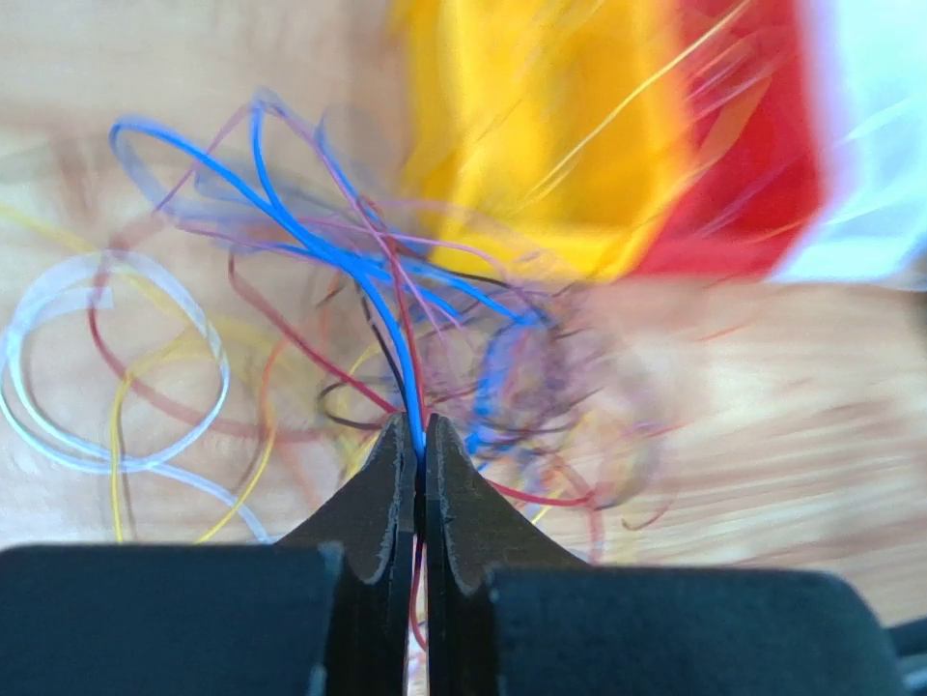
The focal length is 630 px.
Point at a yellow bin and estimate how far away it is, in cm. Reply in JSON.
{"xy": [551, 148], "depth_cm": 38.6}
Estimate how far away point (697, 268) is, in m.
0.381
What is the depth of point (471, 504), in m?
0.091
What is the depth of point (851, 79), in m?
0.435
